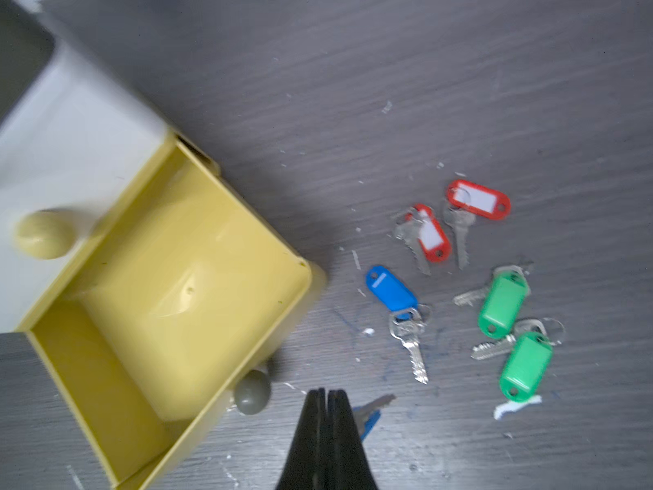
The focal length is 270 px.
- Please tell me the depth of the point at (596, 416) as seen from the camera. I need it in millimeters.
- It's about 176 millimeters away.
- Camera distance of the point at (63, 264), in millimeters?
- Roughly 205 millimeters.
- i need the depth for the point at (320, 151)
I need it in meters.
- It's about 0.259 meters away.
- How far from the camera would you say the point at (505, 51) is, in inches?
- About 9.2 inches.
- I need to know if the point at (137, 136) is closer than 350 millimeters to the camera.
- Yes
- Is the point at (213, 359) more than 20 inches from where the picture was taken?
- No
